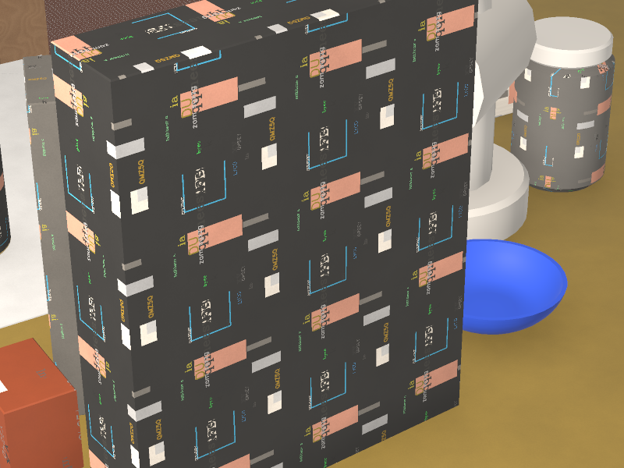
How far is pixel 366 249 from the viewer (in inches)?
34.93

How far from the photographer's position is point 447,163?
2.948 ft

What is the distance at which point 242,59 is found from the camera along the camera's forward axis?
779 mm

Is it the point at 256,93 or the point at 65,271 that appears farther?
the point at 65,271

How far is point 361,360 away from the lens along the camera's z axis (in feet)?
3.026

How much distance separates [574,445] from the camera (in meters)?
0.960

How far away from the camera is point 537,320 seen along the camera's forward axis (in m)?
1.044

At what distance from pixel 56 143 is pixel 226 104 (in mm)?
150

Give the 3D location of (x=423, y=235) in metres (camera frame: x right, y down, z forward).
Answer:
(0.064, 0.001, 0.911)

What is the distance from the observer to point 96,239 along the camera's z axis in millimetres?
805

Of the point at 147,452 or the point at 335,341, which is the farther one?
the point at 335,341

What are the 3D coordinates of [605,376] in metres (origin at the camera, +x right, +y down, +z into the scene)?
(0.187, 0.091, 1.022)

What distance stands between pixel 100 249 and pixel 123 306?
31 millimetres

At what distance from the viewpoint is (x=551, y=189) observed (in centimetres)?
122.9

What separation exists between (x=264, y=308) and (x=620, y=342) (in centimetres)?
30.4

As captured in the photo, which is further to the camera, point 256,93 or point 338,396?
point 338,396

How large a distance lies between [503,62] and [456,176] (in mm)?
228
